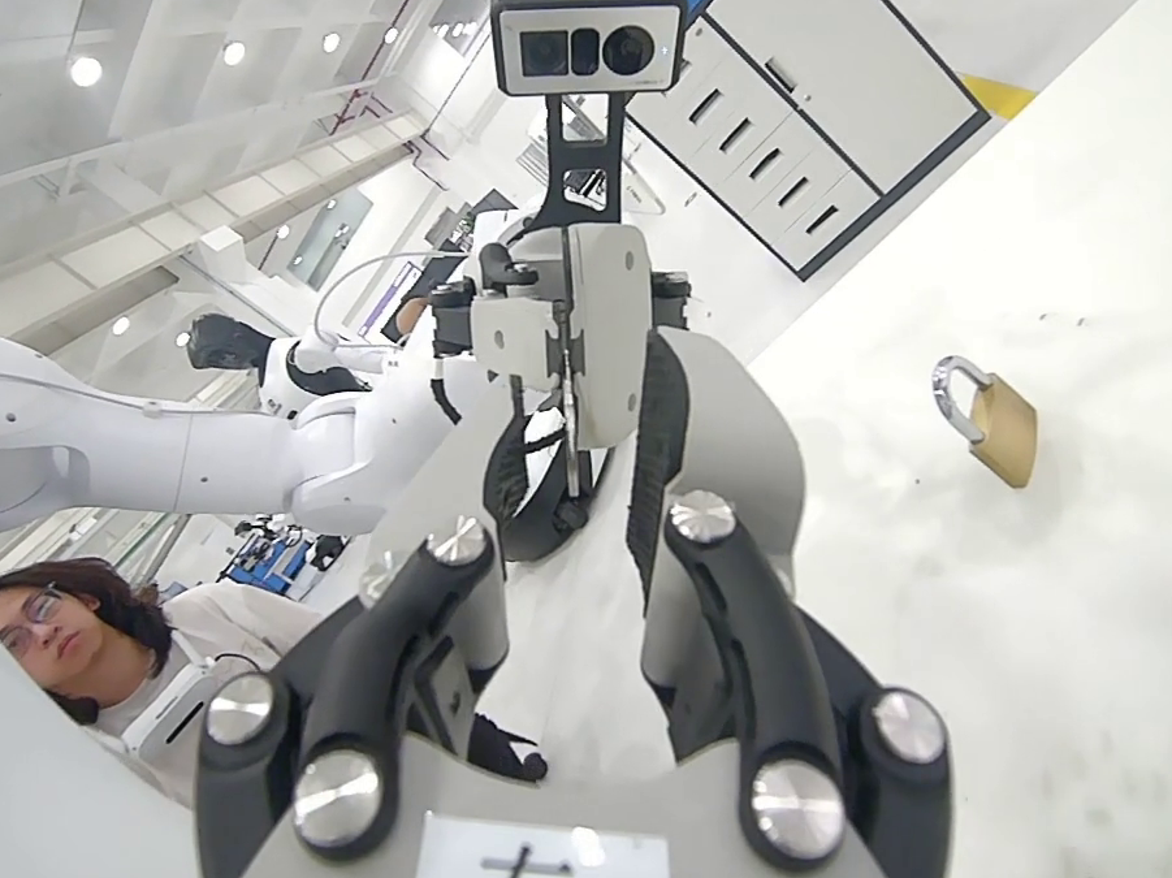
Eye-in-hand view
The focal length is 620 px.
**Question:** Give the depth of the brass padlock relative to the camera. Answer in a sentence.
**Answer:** From where the picture was taken, the brass padlock is about 276 millimeters away.

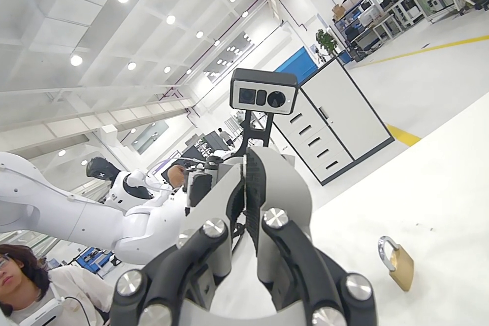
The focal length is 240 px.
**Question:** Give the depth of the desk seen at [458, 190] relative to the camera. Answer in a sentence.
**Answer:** From where the picture was taken, the desk is about 320 millimeters away.

